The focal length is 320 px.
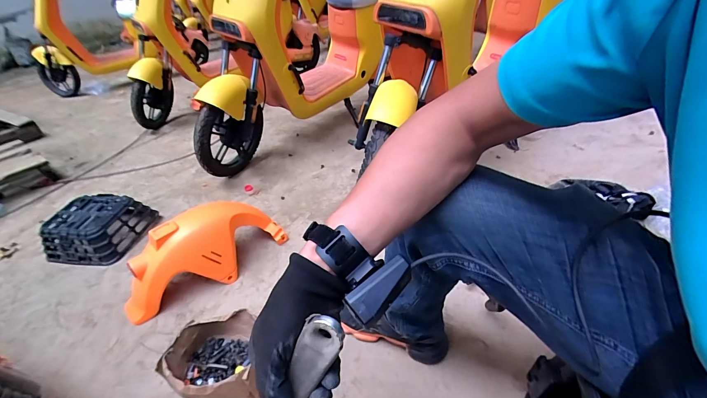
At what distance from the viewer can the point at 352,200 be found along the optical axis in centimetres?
31.5

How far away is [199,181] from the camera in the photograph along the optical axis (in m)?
1.442

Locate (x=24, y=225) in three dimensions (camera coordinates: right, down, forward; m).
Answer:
(-1.360, 0.108, 1.320)

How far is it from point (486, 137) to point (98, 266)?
123.0cm

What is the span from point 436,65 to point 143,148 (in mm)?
1698

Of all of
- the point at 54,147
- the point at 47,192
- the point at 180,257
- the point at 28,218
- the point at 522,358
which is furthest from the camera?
the point at 54,147

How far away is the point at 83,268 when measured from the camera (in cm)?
104.5

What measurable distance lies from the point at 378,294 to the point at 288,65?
1.219 meters

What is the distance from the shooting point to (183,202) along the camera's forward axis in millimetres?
1320

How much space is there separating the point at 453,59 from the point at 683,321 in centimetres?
82.4

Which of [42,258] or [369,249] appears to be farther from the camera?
[42,258]

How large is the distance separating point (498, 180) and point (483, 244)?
0.256 feet

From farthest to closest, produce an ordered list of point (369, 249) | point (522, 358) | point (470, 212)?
1. point (522, 358)
2. point (470, 212)
3. point (369, 249)

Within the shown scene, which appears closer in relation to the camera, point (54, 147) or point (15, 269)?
point (15, 269)

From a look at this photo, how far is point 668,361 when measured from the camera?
0.288 metres

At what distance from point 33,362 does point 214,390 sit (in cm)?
55.1

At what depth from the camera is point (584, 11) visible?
21.7 centimetres

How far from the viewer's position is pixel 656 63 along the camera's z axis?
0.199 meters

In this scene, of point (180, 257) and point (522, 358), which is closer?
point (522, 358)

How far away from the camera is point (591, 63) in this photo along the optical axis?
0.707 feet

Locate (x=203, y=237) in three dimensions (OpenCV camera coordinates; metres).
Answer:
(-0.408, 0.105, 0.871)

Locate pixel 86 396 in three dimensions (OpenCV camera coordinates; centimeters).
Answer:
(-57.5, 42.4, 68.7)

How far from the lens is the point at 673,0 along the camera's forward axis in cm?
17.8
